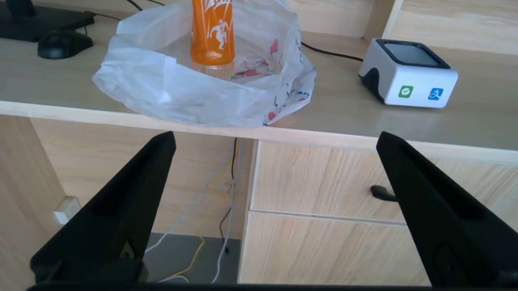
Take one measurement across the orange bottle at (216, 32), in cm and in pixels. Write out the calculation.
Physical span ≈ 5.9 cm
Opposite edges: (193, 32), (233, 32)
Span in the image = 233 - 193 = 40 px
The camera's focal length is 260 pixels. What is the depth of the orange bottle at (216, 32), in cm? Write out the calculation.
Depth = focal length × physical span / span in the image = 260 × 5.9 / 40 = 38.4 cm
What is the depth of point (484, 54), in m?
0.579
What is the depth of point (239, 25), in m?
0.473
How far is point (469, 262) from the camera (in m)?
0.072
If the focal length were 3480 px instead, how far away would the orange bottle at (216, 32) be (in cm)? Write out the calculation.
Depth = focal length × physical span / span in the image = 3480 × 5.9 / 40 = 513.3 cm
